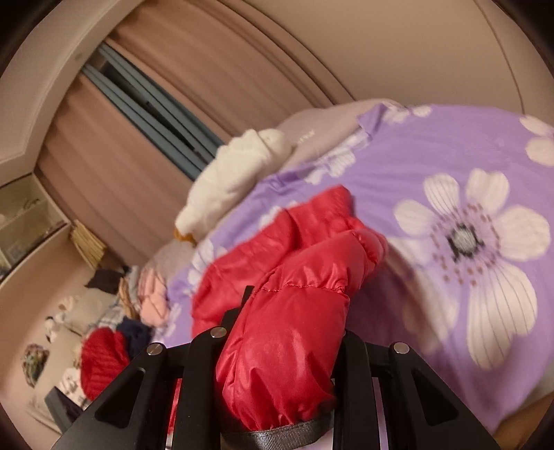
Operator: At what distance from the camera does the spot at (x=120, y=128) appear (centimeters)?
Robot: 107.8cm
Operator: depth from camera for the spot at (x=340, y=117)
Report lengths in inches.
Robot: 23.6in
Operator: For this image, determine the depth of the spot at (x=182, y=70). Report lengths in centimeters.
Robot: 97.5cm
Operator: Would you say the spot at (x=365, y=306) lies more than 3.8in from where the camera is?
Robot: yes
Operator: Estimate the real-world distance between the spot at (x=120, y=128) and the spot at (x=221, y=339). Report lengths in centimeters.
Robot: 171.7cm
